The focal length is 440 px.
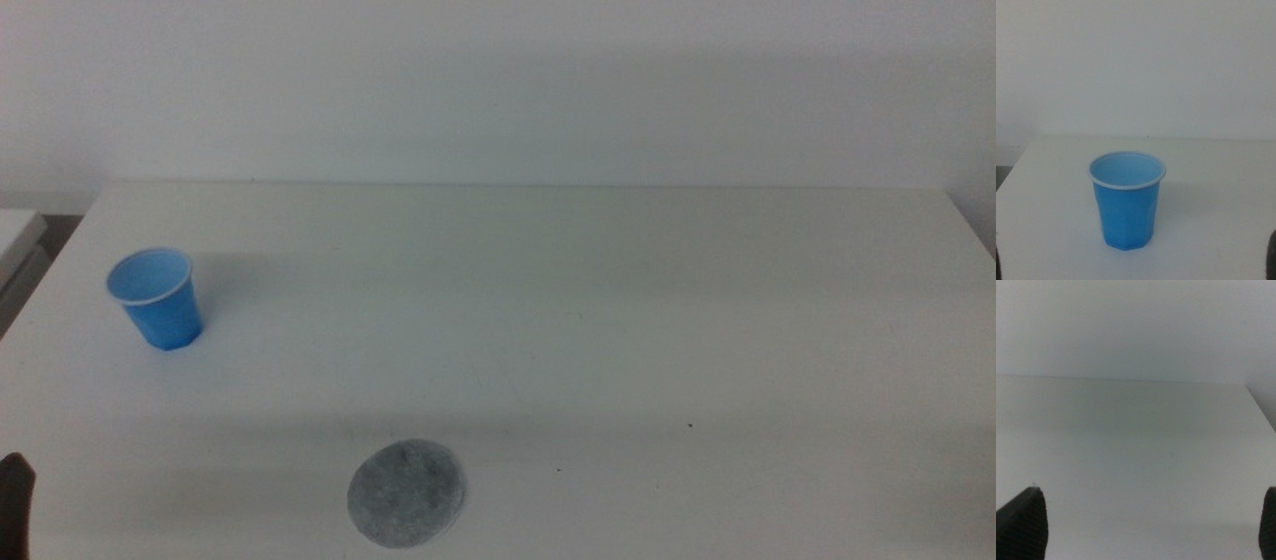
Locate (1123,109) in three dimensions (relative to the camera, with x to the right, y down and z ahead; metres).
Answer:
(-0.018, -0.044, 0.636)

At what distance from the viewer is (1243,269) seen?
1.260 ft

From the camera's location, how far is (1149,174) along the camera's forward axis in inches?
16.29

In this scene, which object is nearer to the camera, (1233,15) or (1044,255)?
(1044,255)

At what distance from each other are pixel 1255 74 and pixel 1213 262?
1.000 ft

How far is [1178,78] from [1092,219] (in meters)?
0.254

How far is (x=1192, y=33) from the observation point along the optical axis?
1.914 ft

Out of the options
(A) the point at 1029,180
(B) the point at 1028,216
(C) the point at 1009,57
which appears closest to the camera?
(B) the point at 1028,216

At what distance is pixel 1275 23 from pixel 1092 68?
248 millimetres

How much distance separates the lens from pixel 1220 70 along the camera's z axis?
0.603 meters

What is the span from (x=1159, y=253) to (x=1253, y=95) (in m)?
0.306

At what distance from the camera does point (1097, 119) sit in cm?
64.5

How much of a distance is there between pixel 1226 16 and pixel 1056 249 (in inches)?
14.31

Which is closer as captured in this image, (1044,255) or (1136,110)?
(1044,255)

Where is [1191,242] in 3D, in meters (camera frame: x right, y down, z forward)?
(0.053, 0.099, 0.417)

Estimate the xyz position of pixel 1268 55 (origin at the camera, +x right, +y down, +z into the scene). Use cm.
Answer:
(17.6, -11.2, 59.2)

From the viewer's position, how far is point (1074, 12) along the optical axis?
0.579 metres

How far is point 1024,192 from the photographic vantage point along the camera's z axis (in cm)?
50.2

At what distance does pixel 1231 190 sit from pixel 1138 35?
23.9 cm

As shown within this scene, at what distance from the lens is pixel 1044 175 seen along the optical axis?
1.789ft

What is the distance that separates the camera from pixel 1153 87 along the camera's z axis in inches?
24.35

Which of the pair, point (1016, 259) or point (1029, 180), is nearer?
point (1016, 259)

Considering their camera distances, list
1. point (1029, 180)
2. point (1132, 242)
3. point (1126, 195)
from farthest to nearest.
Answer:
point (1029, 180), point (1132, 242), point (1126, 195)
